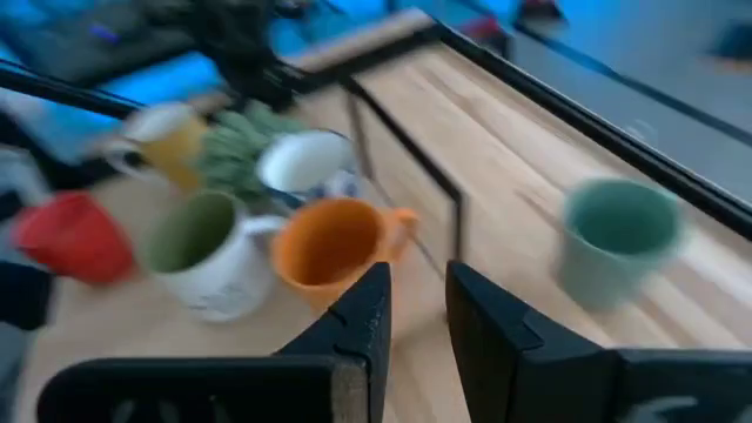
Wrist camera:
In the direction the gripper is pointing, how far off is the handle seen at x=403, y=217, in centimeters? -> 19.4 cm ahead.
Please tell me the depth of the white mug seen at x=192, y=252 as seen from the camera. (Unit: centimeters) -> Depth: 37.4 cm.
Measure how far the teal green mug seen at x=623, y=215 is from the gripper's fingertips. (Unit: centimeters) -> I estimate 31.4 cm.
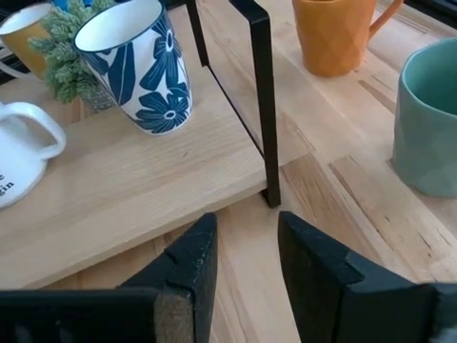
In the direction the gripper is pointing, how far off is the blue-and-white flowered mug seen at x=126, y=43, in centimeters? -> 16.0 cm ahead.
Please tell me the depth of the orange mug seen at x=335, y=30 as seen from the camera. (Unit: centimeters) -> Depth: 32.4 cm.
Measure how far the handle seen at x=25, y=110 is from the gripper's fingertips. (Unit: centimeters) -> I estimate 26.5 cm.
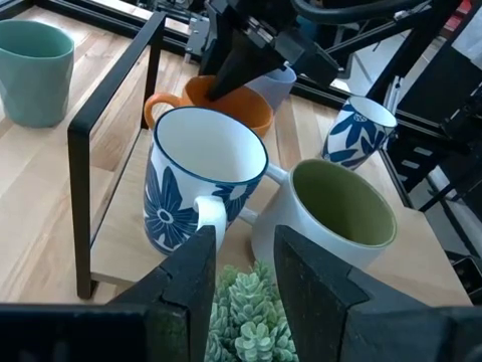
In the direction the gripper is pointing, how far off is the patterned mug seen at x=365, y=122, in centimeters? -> 38.5 cm ahead.
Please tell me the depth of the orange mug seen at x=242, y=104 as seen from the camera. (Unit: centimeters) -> Depth: 34.3 cm.
